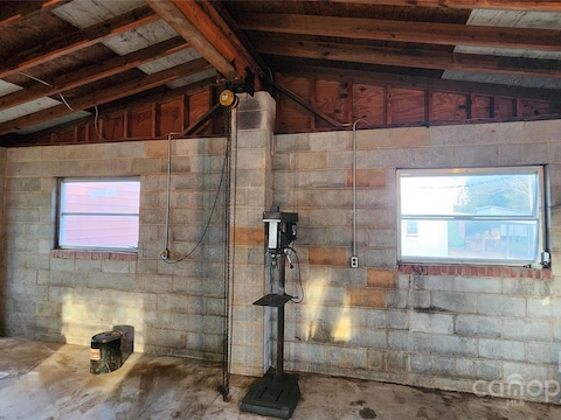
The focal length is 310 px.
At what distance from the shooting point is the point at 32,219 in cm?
408

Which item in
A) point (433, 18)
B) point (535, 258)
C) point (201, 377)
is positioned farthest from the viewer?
point (201, 377)

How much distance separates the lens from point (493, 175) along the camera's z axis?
268cm

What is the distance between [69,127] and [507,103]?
4825mm

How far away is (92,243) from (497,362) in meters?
4.44

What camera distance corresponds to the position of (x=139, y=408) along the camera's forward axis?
8.38 feet

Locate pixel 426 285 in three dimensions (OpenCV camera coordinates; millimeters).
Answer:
(1346, 694, 2757)

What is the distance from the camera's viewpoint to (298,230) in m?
3.11

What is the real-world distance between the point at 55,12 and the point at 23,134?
2504mm

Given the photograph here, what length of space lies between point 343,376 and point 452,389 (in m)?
0.98

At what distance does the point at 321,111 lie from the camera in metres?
3.19

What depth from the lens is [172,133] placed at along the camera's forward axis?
3592 millimetres

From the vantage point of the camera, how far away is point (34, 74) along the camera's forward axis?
3116 mm

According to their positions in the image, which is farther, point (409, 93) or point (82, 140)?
point (82, 140)

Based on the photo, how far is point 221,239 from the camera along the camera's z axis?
3.35m

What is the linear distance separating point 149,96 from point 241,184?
5.51 feet

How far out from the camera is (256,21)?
8.12ft

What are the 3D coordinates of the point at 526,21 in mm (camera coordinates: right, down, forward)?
(1655, -1267, 1956)

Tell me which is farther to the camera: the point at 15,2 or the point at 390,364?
the point at 390,364

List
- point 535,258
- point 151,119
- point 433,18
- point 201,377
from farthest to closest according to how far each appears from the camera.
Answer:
point 151,119, point 201,377, point 535,258, point 433,18

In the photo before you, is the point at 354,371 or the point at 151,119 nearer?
the point at 354,371

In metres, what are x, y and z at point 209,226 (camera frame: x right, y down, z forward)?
(-0.74, 0.18, 3.40)

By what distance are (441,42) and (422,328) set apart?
2390 mm
